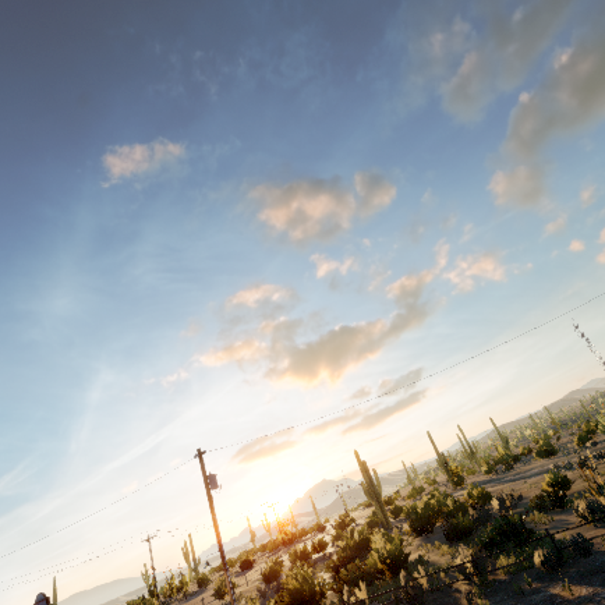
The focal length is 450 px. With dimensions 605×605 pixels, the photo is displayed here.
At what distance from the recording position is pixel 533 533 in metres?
19.9

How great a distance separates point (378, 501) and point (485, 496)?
15.0 metres

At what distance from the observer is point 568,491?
30214 millimetres

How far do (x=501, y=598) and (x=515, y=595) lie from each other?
1.55 feet

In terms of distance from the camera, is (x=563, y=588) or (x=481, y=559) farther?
(x=481, y=559)

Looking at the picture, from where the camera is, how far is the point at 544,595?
13.7m

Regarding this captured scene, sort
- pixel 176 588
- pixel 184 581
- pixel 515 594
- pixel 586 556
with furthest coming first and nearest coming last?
1. pixel 176 588
2. pixel 184 581
3. pixel 586 556
4. pixel 515 594

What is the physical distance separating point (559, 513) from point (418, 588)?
1163 cm

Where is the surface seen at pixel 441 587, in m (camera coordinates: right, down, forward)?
(4.78, 9.92, 17.02)

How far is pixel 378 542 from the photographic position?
78.4 ft

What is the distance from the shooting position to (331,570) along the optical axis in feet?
99.6

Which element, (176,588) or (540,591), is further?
(176,588)

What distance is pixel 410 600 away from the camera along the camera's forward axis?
16.8m

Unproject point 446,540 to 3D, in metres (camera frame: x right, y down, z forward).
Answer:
(8.02, 13.27, 27.13)

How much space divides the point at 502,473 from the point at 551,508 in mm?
46801

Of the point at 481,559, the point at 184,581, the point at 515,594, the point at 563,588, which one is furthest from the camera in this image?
the point at 184,581

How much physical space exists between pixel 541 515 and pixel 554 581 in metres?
11.5

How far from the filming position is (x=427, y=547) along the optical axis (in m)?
29.4

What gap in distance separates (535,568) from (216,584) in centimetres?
3224

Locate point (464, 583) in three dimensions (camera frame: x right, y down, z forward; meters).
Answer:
(5.94, 10.33, 18.02)

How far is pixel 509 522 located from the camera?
64.7ft

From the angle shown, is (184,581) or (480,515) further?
(184,581)

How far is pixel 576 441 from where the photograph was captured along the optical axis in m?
63.5
